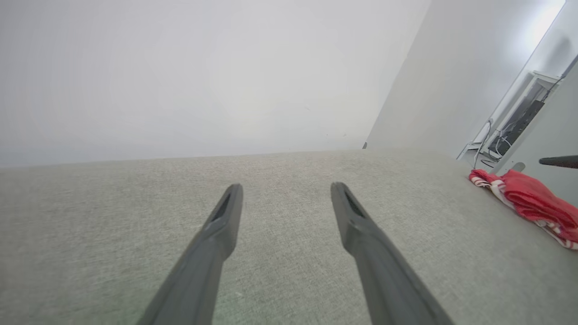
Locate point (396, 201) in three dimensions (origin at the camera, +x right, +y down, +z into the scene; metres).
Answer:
(0.133, 0.057, 0.266)

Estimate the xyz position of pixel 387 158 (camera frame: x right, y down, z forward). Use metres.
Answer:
(0.177, 0.007, 0.389)

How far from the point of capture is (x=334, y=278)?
0.16 meters

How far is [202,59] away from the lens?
1.171ft

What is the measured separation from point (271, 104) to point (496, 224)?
0.41m

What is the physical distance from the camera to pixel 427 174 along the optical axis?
0.37 m

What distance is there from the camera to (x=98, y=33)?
0.901ft

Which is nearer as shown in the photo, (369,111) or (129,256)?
(129,256)

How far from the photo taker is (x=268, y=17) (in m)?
0.38

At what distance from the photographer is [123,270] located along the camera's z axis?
141 mm

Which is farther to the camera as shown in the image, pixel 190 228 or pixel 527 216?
pixel 527 216

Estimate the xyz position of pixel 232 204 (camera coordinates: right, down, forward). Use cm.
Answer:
(-2.1, 1.9, 8.3)

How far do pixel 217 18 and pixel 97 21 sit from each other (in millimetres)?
158

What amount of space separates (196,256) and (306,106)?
48.2cm

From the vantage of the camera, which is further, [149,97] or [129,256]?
[149,97]

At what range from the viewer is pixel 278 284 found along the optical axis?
152 millimetres

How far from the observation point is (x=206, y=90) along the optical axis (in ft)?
1.26

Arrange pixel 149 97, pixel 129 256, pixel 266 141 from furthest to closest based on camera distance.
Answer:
pixel 266 141
pixel 149 97
pixel 129 256

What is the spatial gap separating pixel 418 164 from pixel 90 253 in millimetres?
460

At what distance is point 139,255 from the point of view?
0.15m

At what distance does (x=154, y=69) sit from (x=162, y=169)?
17.9cm

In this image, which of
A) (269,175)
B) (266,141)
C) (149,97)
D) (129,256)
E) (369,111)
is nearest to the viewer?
(129,256)

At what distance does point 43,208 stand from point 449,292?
1.109ft
